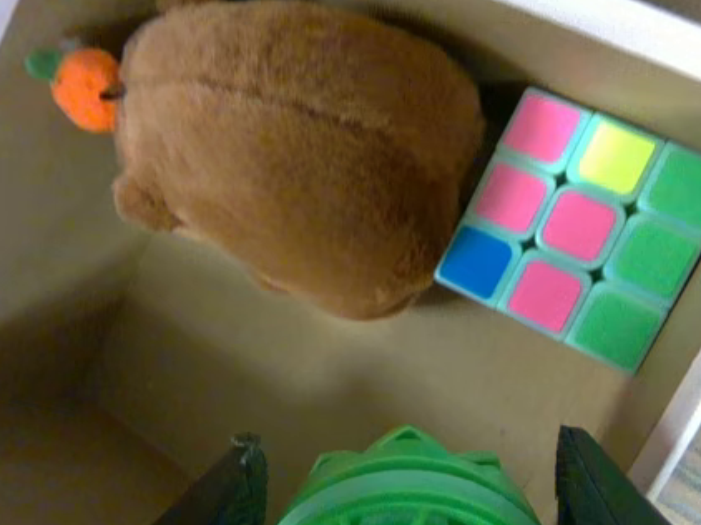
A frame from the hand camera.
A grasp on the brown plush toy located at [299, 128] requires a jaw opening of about 0.060 m.
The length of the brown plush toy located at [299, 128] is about 0.087 m.
